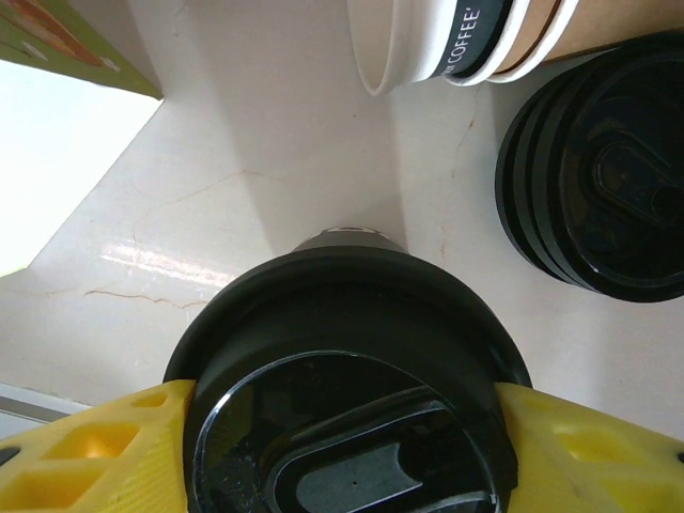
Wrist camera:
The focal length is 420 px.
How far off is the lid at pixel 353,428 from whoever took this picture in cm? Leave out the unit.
7.9

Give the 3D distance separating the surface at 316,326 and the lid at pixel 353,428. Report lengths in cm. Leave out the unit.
2.1

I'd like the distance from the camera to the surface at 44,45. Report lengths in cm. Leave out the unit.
12.2

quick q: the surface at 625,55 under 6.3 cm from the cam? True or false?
False

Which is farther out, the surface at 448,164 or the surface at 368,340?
surface at 448,164

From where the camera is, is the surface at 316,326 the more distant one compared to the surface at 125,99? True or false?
False

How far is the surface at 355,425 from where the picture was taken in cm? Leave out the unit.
7.9

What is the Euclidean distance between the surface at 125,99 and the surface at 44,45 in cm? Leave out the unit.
3.3

